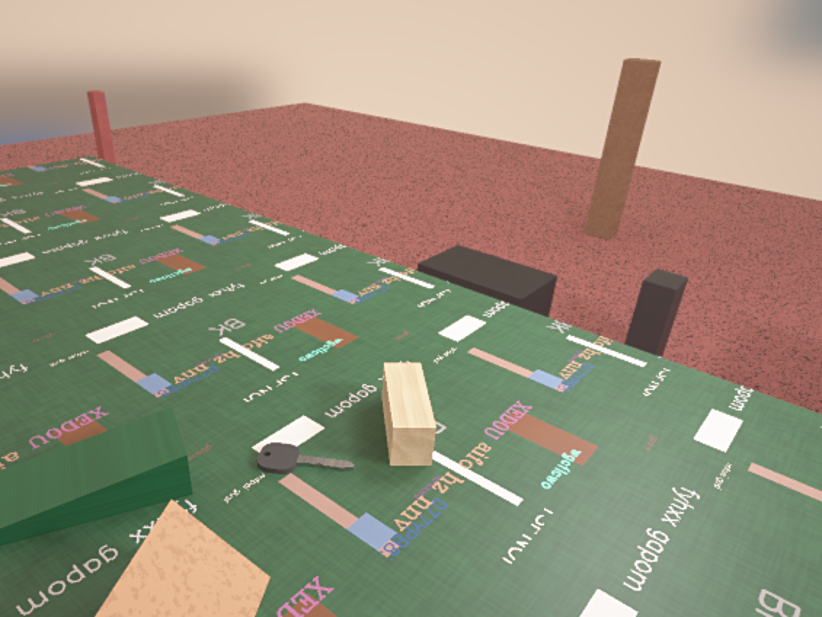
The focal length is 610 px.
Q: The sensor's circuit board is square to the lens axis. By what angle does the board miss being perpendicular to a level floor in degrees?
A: 27 degrees
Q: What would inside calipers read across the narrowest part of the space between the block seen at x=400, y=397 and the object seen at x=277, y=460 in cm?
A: 2 centimetres
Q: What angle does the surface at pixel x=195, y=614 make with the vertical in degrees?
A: 48 degrees
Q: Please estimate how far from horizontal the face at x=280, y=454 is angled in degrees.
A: 0 degrees
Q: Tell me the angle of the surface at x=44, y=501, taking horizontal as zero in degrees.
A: 10 degrees
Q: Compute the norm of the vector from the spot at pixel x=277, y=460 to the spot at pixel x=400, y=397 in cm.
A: 8 centimetres
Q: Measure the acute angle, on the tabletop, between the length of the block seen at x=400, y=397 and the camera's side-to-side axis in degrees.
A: 83 degrees
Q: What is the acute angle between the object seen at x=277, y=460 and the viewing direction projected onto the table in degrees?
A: 88 degrees
